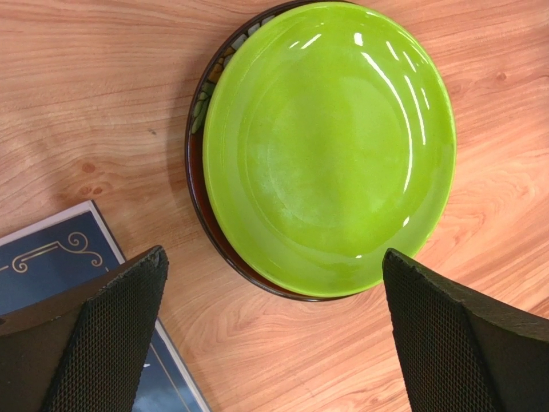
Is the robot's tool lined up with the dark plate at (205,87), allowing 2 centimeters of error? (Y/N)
N
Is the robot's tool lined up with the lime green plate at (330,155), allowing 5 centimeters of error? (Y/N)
Y
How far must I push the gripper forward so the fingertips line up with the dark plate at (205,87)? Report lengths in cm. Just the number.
6.7
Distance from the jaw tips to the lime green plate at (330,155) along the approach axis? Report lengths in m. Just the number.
0.073
